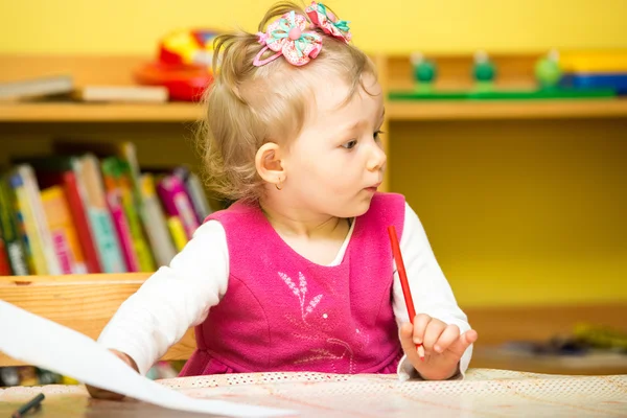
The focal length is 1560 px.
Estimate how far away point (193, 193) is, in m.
2.836
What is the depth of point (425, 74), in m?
3.058
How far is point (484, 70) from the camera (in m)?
3.073
